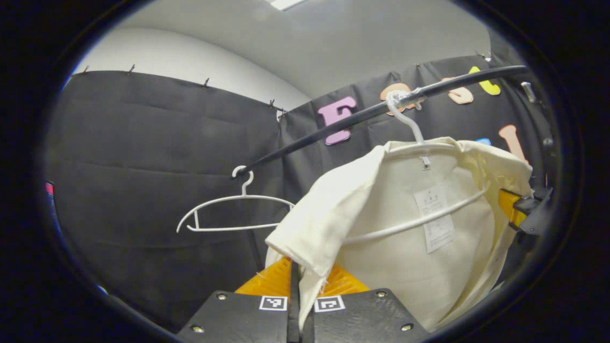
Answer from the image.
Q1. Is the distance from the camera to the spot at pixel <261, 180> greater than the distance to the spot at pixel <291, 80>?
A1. no

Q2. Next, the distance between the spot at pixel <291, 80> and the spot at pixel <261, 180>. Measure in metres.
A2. 1.960

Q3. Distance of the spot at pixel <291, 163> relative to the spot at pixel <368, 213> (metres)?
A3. 1.060

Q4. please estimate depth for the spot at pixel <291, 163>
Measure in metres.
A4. 1.239

